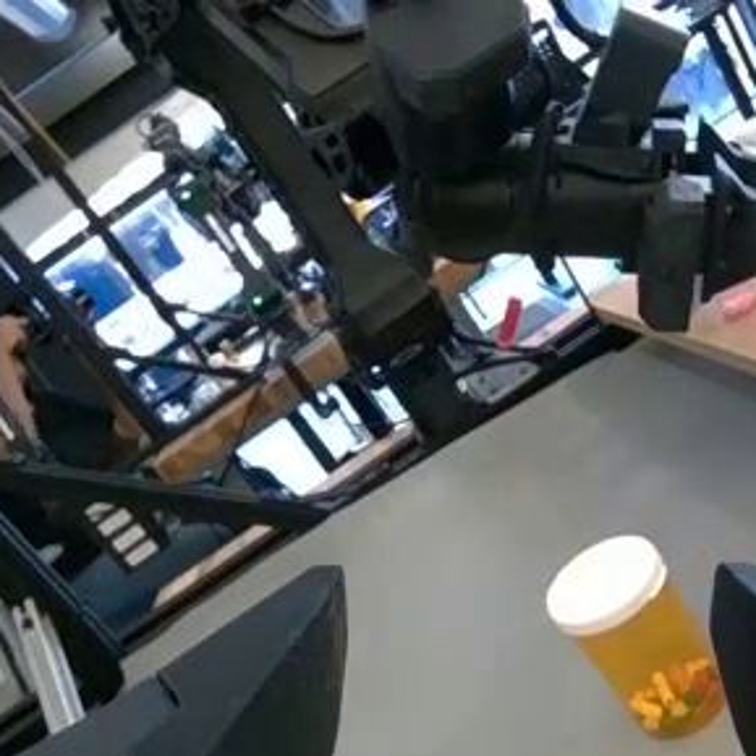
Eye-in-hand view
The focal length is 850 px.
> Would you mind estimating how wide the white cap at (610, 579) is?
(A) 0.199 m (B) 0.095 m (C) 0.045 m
(C) 0.045 m
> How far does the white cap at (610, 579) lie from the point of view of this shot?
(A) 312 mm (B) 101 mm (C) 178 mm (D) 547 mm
(A) 312 mm
